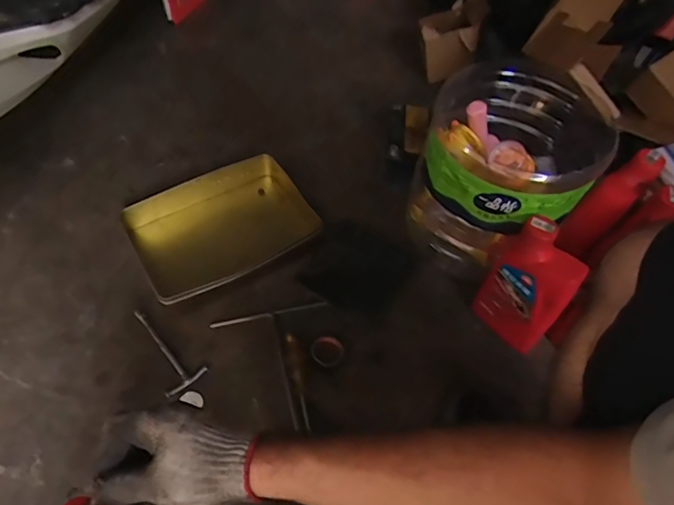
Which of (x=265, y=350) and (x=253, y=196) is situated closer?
(x=265, y=350)

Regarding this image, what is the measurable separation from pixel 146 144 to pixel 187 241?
0.835ft

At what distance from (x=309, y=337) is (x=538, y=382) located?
0.364m

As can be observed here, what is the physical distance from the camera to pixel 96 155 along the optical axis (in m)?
0.978

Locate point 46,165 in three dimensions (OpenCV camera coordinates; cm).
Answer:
(-61.8, -18.6, 97.4)

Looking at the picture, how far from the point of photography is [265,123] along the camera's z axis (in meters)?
1.068

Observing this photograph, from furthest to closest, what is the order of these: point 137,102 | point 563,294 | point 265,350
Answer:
point 137,102 > point 265,350 > point 563,294

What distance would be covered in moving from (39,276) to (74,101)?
2.031 feet

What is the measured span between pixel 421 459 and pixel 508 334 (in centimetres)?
47.9

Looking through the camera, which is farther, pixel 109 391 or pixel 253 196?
pixel 253 196

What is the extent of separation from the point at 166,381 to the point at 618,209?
77.6 centimetres

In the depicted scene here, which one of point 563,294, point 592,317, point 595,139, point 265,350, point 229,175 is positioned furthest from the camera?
point 229,175

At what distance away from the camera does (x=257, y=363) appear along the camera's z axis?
725 mm

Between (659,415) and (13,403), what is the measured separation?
77.5 centimetres

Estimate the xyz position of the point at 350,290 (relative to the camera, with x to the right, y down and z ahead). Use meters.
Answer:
(0.022, 0.062, 0.783)

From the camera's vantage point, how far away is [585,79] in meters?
0.737

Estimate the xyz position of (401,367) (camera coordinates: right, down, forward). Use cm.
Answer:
(9.9, 17.8, 73.6)

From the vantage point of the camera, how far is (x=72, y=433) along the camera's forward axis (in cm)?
65.2

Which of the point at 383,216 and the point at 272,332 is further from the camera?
the point at 383,216

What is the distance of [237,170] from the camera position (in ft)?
3.026

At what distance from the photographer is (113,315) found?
0.751m

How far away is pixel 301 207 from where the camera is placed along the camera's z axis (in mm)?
966

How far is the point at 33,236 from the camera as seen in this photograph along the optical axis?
33.15 inches
